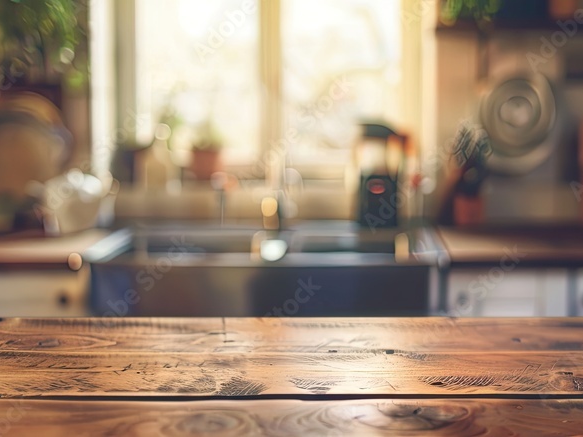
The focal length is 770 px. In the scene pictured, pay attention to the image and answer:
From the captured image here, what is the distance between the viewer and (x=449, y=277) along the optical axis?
1.95 metres

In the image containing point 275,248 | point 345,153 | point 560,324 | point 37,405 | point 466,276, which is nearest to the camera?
point 37,405

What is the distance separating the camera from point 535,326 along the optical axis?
1149 mm

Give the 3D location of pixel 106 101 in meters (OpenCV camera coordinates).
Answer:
(-0.64, -0.41, 2.73)

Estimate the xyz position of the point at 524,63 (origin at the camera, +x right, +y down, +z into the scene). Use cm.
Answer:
(79, -53, 256)

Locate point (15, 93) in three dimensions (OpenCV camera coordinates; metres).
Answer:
(-0.91, -0.41, 2.63)

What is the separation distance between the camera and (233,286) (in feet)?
6.48

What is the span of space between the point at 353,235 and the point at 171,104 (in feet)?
2.81

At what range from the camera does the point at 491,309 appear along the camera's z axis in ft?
6.44

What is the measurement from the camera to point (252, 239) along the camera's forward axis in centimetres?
248

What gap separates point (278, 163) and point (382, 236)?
55cm

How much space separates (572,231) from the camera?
7.78 ft

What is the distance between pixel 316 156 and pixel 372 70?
14.6 inches

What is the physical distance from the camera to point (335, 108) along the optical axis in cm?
277

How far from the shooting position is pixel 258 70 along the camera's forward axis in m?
2.76

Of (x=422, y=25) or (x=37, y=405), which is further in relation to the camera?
(x=422, y=25)

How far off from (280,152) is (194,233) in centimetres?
46

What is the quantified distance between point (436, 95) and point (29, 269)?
1397 mm

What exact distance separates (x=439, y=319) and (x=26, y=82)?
1.91m

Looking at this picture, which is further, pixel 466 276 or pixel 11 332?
pixel 466 276

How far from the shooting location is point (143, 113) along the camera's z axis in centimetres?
279

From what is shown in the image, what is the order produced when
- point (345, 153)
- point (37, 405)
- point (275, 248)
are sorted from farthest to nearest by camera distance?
point (345, 153), point (275, 248), point (37, 405)

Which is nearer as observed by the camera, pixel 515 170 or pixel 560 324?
pixel 560 324
